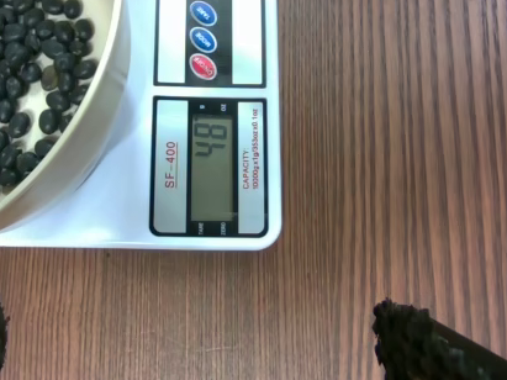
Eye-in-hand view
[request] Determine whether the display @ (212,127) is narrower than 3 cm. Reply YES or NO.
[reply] YES.
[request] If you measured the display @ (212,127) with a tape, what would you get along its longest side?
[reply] Roughly 5.2 cm.
